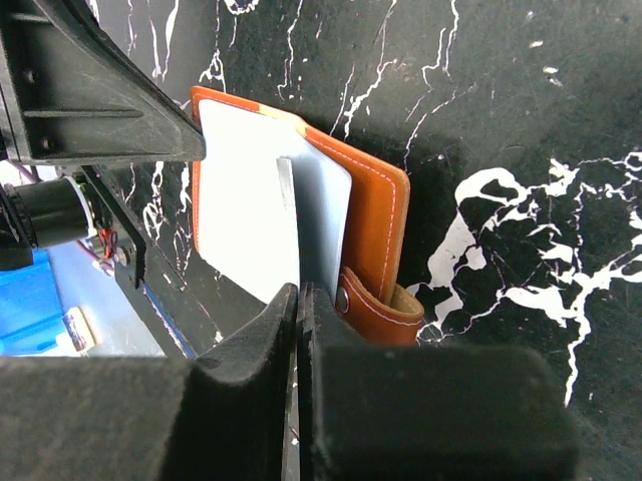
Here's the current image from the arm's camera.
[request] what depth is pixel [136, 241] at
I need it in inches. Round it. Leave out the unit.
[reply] 14
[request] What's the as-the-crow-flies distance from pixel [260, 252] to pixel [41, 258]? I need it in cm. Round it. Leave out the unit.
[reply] 68
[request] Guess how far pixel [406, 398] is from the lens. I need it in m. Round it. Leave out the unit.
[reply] 0.03
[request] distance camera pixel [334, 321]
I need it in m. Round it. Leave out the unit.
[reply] 0.10
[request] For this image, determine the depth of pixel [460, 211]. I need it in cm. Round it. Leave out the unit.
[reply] 13
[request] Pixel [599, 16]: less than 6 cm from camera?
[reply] no
